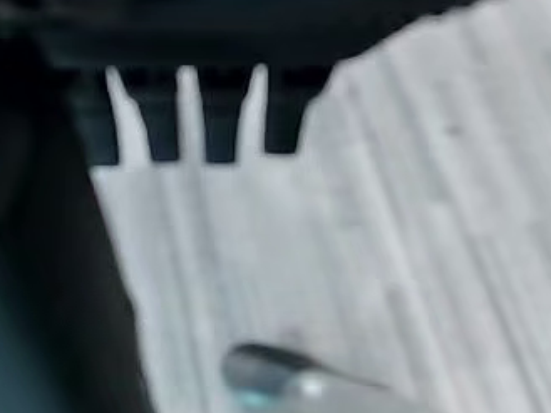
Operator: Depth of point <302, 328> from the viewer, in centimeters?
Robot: 63.5 cm.
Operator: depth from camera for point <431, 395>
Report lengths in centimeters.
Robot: 62.5 cm.
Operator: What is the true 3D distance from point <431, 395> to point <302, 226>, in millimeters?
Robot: 238 mm.
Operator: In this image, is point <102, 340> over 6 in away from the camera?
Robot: No.
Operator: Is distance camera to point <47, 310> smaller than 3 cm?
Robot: No.
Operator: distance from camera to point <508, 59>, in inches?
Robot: 28.3 in.
